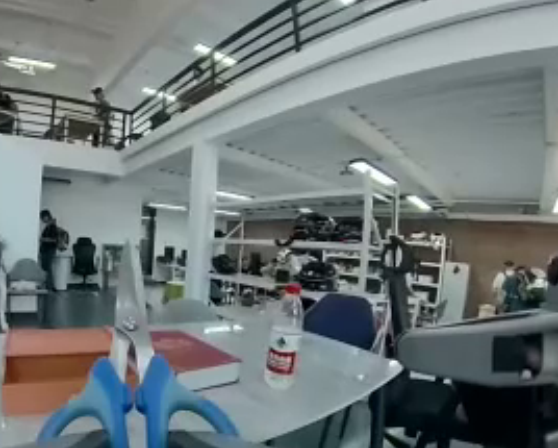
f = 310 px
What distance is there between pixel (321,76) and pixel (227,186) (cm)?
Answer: 304.3
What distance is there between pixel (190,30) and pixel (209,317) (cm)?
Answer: 459.2
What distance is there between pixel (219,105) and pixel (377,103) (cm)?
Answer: 170.3
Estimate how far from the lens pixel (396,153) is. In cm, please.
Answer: 473.7
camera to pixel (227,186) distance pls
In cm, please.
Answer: 553.3
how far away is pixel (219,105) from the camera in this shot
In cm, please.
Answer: 352.9
